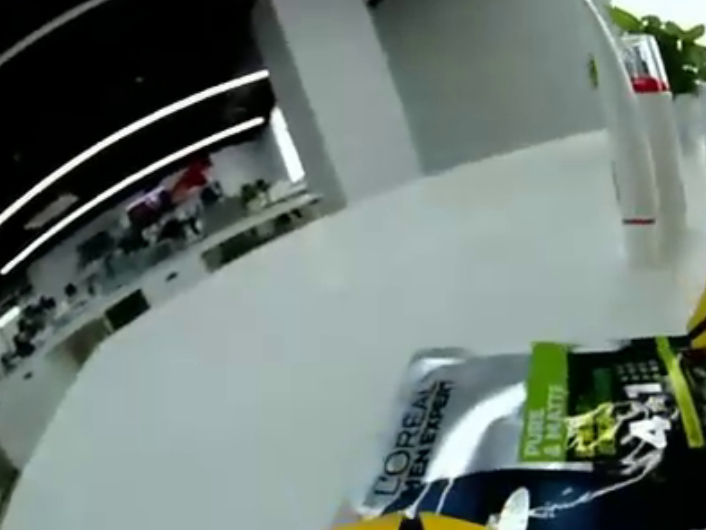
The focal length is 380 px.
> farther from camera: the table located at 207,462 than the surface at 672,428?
yes
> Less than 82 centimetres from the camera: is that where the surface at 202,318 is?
yes
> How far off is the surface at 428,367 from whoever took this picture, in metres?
0.193 metres
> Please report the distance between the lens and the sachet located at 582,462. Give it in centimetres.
9.9 centimetres
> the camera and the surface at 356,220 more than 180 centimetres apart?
no
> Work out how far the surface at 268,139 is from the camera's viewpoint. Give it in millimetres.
4986 millimetres
